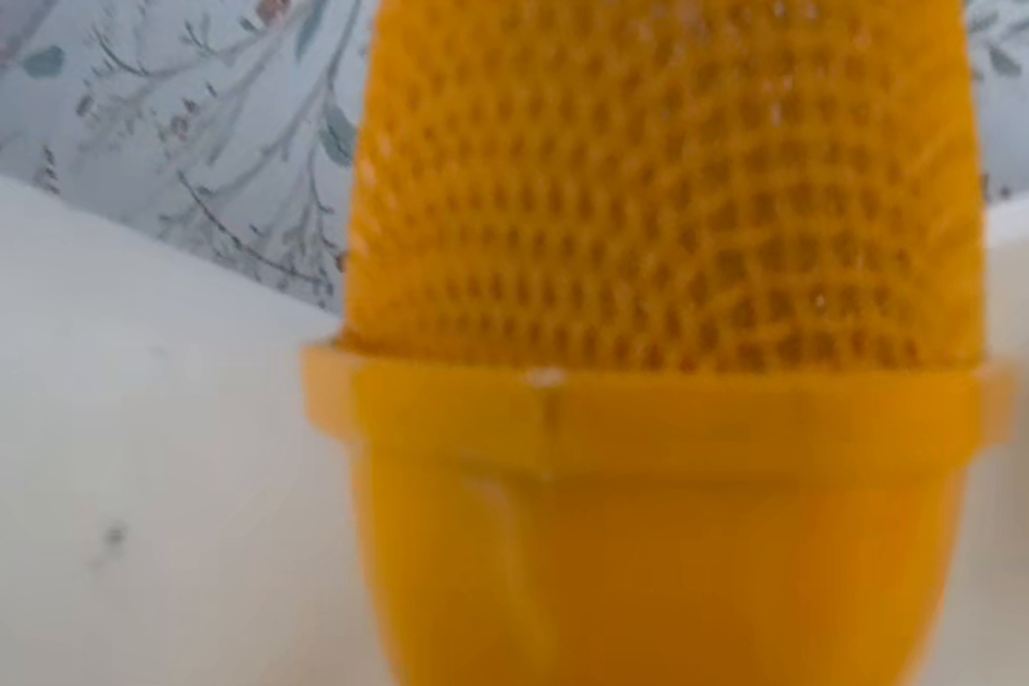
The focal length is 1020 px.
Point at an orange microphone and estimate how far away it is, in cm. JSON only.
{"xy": [659, 392], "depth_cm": 5.6}
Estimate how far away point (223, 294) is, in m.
0.132
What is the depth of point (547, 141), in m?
0.063
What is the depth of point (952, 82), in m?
0.068
